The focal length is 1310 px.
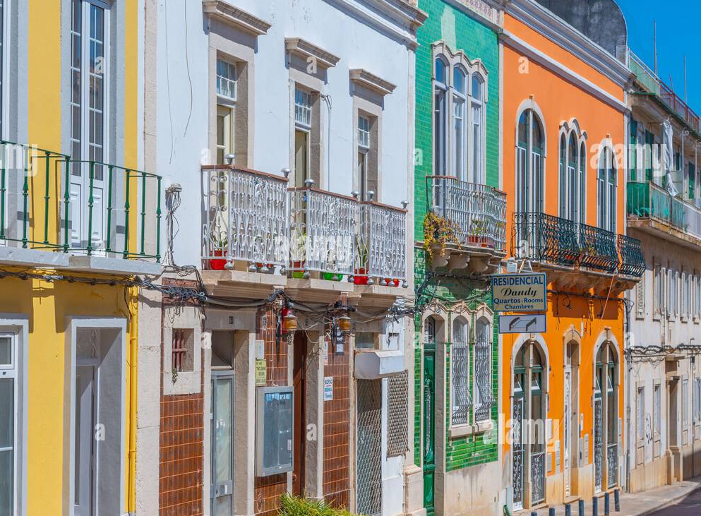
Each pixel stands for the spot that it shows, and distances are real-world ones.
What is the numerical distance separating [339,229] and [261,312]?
160 centimetres

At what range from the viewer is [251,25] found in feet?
48.2

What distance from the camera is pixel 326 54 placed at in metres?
16.5

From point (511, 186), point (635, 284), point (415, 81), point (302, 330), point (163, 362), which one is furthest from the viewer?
point (635, 284)

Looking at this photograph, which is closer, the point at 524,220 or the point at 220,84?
the point at 220,84

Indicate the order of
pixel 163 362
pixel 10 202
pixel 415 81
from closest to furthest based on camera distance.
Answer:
pixel 10 202 < pixel 163 362 < pixel 415 81

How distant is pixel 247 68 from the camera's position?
48.4ft

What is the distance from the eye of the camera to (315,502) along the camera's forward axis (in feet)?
52.9

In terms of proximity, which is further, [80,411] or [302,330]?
[302,330]

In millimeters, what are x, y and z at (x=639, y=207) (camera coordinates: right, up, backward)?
(6984, 1208, -31883)

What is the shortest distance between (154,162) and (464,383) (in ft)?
33.0

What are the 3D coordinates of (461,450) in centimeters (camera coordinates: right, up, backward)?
(181, -313, -2138)

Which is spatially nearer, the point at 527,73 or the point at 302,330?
the point at 302,330

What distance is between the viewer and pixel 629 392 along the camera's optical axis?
31966 millimetres

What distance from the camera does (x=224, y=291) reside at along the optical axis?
1417 centimetres

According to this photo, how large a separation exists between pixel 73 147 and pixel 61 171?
20.4 inches

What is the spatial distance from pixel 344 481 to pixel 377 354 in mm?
1768

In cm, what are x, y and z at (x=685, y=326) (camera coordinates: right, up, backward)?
(1012, -207, -3984)

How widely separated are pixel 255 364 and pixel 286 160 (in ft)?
8.31

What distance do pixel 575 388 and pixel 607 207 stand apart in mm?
4825

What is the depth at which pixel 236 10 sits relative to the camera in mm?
14186

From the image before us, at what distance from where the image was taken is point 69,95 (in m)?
11.5

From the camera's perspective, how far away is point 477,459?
22.2 meters
